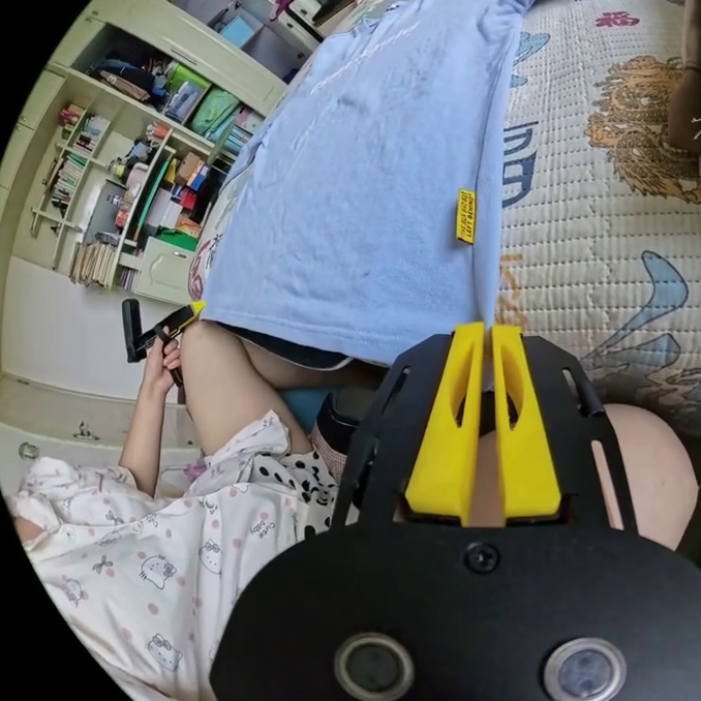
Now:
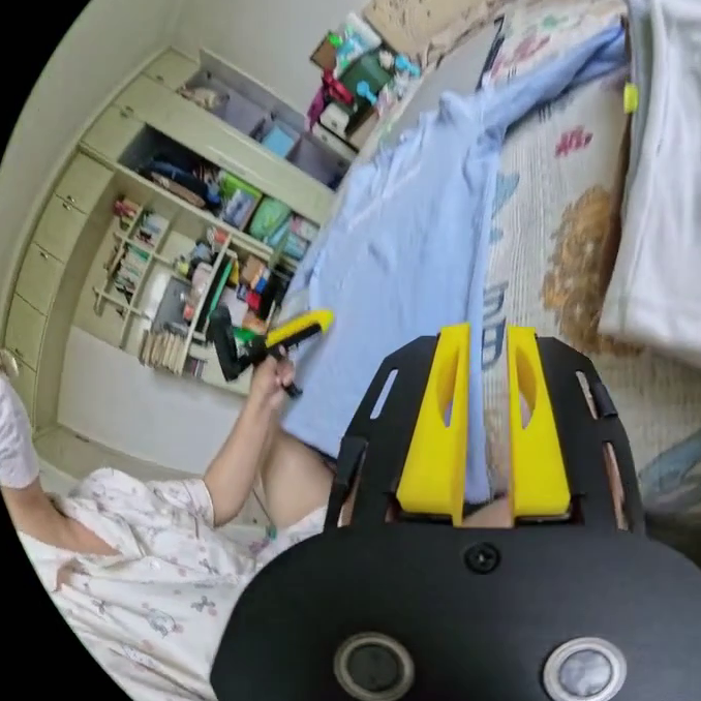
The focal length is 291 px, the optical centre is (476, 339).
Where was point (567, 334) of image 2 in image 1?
[621, 172]
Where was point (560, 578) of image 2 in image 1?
on the gripper
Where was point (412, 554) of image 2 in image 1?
on the gripper
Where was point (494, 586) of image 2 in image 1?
on the gripper
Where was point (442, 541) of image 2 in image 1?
on the gripper
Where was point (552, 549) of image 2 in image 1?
on the gripper
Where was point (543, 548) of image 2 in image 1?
on the gripper
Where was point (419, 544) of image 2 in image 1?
on the gripper
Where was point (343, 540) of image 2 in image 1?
on the gripper
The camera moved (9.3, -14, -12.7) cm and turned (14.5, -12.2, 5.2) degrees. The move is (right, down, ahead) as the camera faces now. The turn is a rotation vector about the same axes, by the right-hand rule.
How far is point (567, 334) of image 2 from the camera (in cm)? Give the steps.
Same point in image 1: (621, 172)
Lens distortion: too large to triangulate
Depth by eye ≈ 44.0 cm
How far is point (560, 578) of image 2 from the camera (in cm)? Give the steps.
Same point in image 1: it moves with the camera, so can't triangulate
Depth by eye ≈ 4.2 cm
